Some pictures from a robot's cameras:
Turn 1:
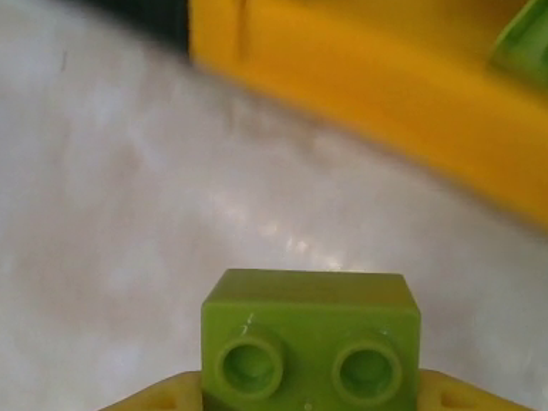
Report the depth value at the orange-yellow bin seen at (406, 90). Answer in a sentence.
The distance between the lens and the orange-yellow bin seen at (406, 90) is 0.129 meters.
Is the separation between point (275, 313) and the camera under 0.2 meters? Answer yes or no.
Yes
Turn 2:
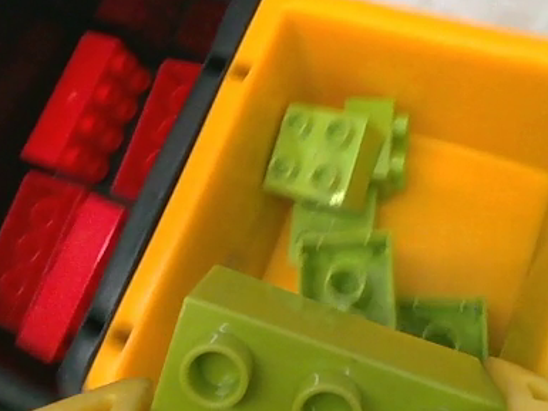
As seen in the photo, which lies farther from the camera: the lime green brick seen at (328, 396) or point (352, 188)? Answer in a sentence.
As for the lime green brick seen at (328, 396) and point (352, 188), the farther away is point (352, 188).
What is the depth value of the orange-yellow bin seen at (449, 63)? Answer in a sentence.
The orange-yellow bin seen at (449, 63) sits 0.172 meters from the camera.
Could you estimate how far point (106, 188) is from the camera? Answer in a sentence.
The camera sees point (106, 188) at a depth of 0.260 meters.
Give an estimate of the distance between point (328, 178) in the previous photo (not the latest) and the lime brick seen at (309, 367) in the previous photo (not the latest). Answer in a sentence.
The 3D distance between point (328, 178) in the previous photo (not the latest) and the lime brick seen at (309, 367) in the previous photo (not the latest) comes to 0.100 meters.
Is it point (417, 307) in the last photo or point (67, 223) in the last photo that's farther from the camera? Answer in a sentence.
Comparing point (417, 307) in the last photo with point (67, 223) in the last photo, the object at greater depth is point (67, 223) in the last photo.
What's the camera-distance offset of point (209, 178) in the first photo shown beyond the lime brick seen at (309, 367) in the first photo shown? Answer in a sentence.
Subtracting the depth of the lime brick seen at (309, 367) in the first photo shown from that of point (209, 178) in the first photo shown gives 0.104 meters.
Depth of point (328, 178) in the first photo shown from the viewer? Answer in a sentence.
Seen from the camera, point (328, 178) in the first photo shown lies at a depth of 0.174 meters.
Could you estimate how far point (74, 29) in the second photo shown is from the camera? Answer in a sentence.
Point (74, 29) in the second photo shown appears at a camera distance of 0.255 meters.
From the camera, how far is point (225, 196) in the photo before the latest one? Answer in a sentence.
The scene depth at point (225, 196) in the photo before the latest one is 0.181 meters.
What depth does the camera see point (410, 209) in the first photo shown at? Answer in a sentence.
Relative to the camera, point (410, 209) in the first photo shown sits at a depth of 0.166 meters.
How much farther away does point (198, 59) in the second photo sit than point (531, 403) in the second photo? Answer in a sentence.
How much farther point (198, 59) in the second photo is than point (531, 403) in the second photo from the camera: 0.167 meters.
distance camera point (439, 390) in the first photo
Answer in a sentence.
Point (439, 390) in the first photo is at a depth of 0.082 meters.
